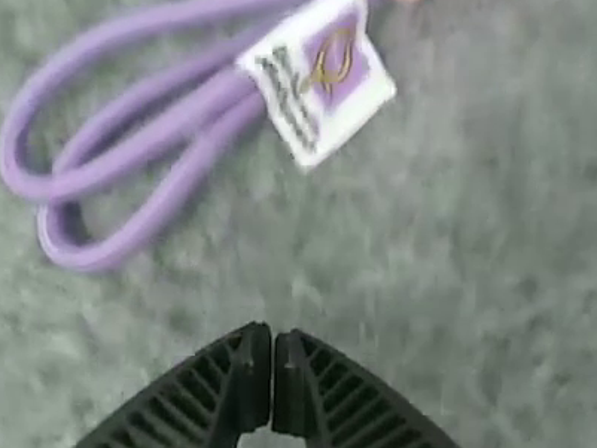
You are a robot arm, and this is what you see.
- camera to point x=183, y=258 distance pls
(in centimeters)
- 14.0 cm.
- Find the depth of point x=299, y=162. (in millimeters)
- 144 mm.
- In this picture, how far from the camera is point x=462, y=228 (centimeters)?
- 14.2 cm.
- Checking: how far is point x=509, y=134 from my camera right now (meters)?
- 0.146 m.
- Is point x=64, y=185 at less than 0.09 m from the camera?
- No.
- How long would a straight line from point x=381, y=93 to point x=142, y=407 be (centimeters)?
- 8.3 cm.
